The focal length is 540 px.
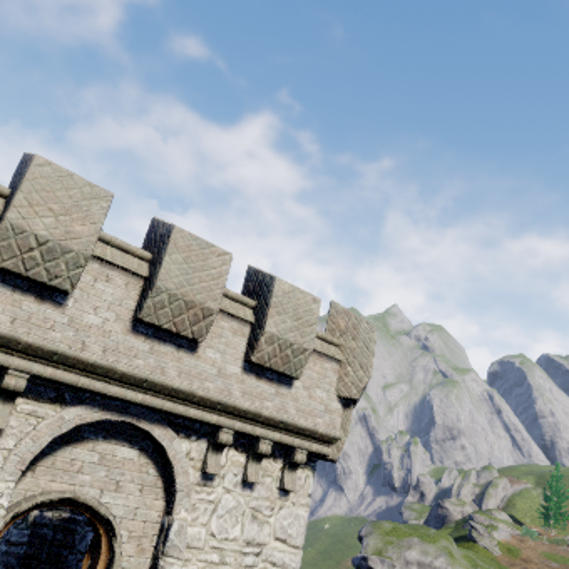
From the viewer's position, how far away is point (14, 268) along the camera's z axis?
821 cm

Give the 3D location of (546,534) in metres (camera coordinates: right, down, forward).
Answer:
(35.74, 33.75, 74.26)

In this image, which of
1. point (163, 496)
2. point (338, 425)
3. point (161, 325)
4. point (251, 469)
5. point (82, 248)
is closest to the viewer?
point (82, 248)

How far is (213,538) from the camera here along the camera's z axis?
10.6m

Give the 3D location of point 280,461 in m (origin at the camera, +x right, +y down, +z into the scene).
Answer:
(-0.06, 3.76, 11.89)

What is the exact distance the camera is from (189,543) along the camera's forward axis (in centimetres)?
1030

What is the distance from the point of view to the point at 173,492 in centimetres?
1027

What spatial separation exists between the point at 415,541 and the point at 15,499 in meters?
53.0

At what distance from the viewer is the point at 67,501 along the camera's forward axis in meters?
9.47

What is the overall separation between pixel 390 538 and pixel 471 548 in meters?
11.3

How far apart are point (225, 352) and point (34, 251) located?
4.05 m

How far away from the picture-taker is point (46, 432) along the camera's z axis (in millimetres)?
8874

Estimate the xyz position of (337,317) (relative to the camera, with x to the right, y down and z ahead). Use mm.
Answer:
(1320, 767, 13217)

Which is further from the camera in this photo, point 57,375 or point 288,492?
point 288,492

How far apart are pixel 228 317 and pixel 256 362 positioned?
1.07 m

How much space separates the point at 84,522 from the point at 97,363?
918 centimetres

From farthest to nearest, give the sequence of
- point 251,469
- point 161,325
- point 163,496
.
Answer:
point 251,469 > point 163,496 > point 161,325

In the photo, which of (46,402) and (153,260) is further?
(153,260)

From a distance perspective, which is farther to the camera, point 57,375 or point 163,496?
point 163,496

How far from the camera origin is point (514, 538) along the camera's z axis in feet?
212

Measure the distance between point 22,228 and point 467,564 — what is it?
55816 mm

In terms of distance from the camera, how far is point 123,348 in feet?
31.0

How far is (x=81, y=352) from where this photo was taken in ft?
29.4
